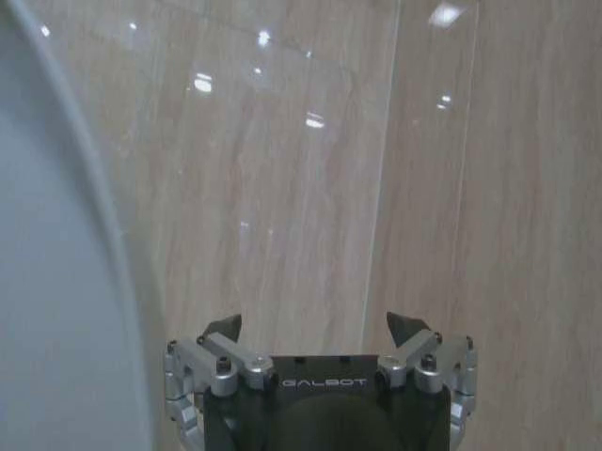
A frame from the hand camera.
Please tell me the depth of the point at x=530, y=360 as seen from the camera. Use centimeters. 30.1
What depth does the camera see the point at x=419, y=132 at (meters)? 0.551
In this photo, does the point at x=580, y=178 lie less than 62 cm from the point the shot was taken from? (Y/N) Y
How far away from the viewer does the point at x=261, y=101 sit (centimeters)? 60.2
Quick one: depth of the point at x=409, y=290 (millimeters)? 510
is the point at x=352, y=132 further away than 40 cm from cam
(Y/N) Y
